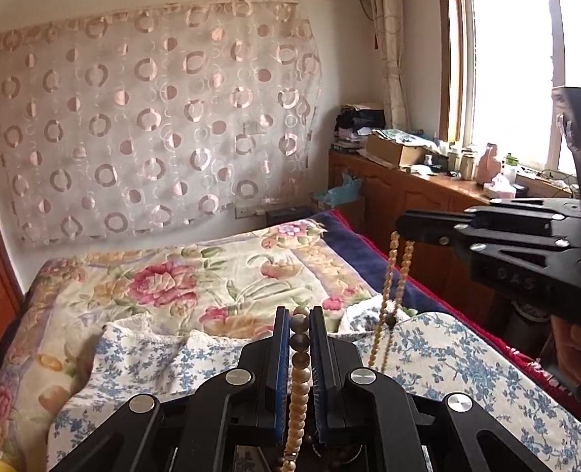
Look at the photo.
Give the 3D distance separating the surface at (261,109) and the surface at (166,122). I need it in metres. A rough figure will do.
roughly 0.64 metres
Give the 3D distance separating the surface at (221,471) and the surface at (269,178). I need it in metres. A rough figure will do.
roughly 2.20 metres
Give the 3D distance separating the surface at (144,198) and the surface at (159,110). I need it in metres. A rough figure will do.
roughly 0.58 metres
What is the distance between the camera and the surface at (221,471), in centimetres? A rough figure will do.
Depth: 5 centimetres.
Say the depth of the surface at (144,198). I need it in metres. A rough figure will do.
The camera is 1.89 metres from the surface at (144,198).
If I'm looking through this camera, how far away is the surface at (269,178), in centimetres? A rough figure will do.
219 centimetres.
